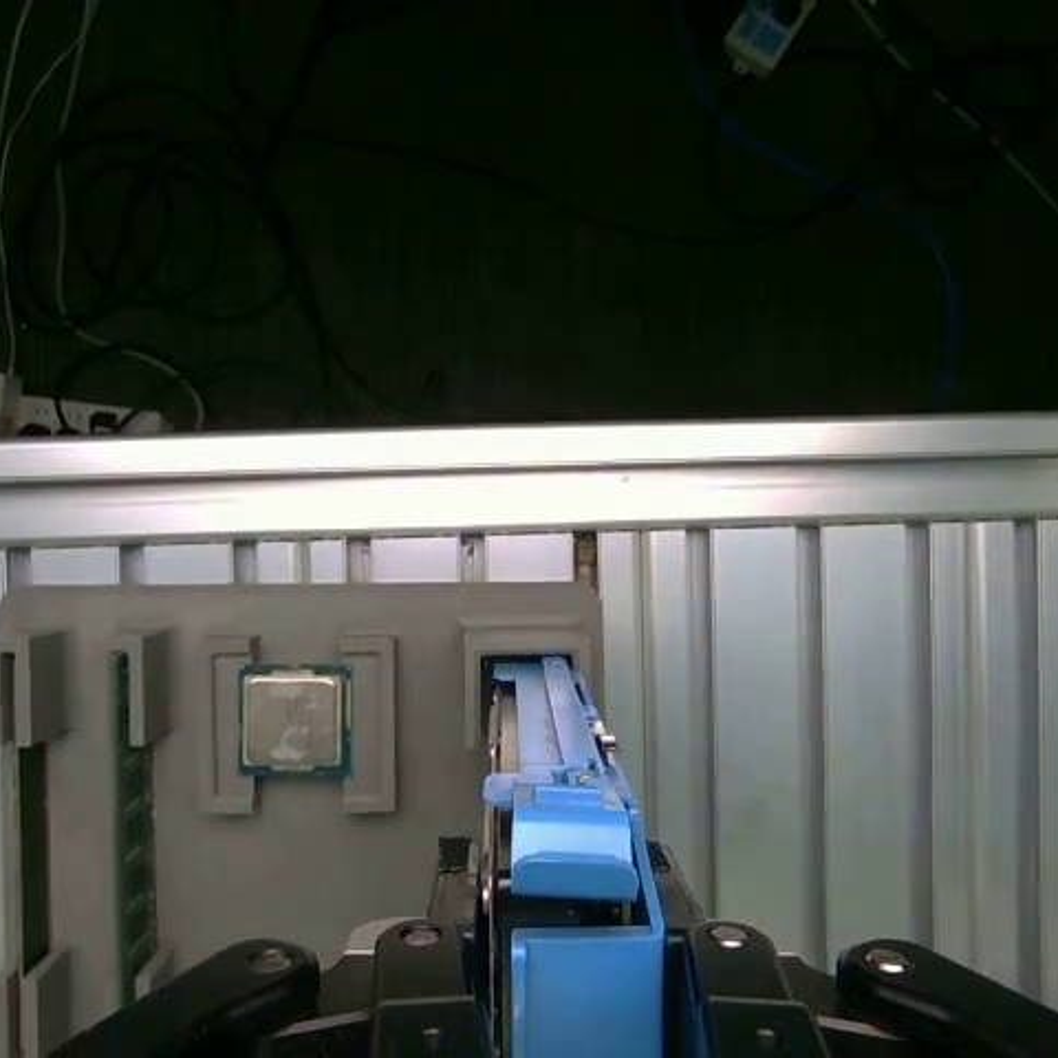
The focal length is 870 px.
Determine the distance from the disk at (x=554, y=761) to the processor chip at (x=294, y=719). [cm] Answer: About 15.0 cm, straight-line.
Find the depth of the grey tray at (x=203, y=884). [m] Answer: Its depth is about 0.299 m.
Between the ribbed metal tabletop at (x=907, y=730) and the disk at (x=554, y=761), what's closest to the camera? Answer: The disk, by the look of it.
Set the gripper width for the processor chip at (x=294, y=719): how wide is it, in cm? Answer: That'd be about 3.6 cm.
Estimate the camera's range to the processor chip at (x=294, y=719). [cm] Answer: The processor chip at (x=294, y=719) sits about 28.8 cm away.
